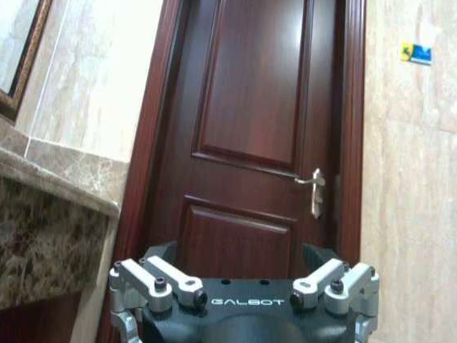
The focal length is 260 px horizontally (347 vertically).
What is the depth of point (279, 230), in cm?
102.2
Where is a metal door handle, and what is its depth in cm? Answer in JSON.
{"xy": [316, 181], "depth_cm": 105.1}
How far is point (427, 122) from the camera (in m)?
1.023
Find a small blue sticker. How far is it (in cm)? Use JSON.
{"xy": [412, 52], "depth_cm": 108.6}
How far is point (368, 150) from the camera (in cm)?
99.0
